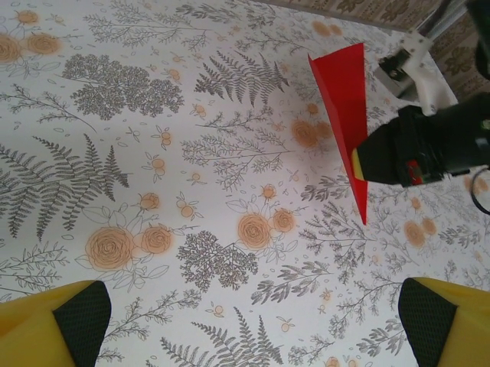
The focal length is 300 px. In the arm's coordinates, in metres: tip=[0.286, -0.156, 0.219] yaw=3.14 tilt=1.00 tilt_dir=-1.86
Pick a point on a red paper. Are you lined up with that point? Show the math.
Red paper: at (339, 70)
Where the gripper would land, going straight down: (158, 324)
Error right in the image ≈ 0.151 m
Error up in the image ≈ 0.256 m
Image right, in the arm's axes = (cos(yaw), sin(yaw)) = (cos(3.14), sin(3.14)) = (-1.000, 0.002)
Image up, in the arm's axes = (-sin(yaw), cos(yaw)) = (-0.002, -1.000)
Move = error right × image right + error up × image up = 0.151 × (-1.000, 0.002) + 0.256 × (-0.002, -1.000) = (-0.152, -0.256) m
Goal = tip + move = (0.286, -0.156) + (-0.152, -0.256) = (0.134, -0.412) m
Distance to move = √((-0.152)² + (-0.256)²) = 0.298 m
Lined up (within 0.02 m)? 0.298 ≥ 0.02, so no
